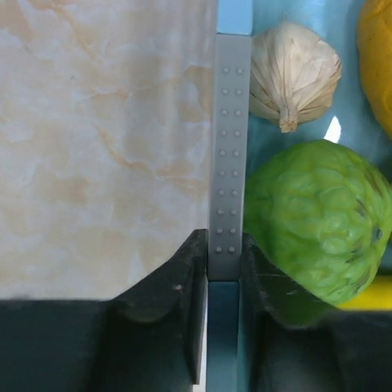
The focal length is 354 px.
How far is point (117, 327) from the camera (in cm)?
3.7
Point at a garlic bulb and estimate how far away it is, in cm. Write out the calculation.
Position in the image: (293, 73)
Opposite edges: (293, 130), (297, 23)
Size in the image = √((297 − 293)² + (130 − 23)²) = 107 px
True size ≈ 4.6 cm
Depth = focal length × true size ÷ size in the image = 354 × 4.6 ÷ 107 = 15.2 cm
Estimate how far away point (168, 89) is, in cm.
19.0
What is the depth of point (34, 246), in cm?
19.3
